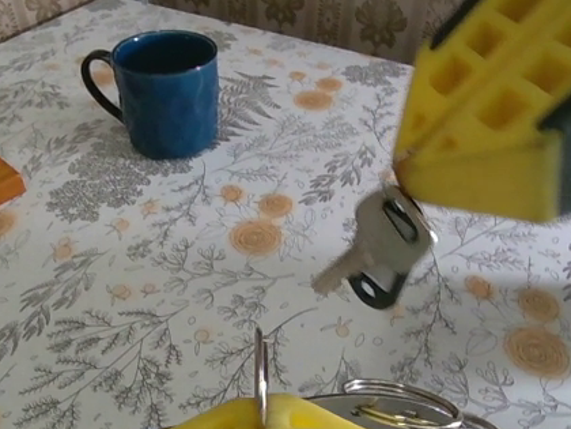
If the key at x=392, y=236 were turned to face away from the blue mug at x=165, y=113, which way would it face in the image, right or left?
Right
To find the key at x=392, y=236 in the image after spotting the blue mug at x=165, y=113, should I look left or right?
Right
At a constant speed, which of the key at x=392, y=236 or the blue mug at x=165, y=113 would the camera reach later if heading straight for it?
The blue mug
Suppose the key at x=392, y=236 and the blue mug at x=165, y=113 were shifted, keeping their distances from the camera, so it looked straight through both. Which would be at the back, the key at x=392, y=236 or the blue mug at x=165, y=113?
The blue mug
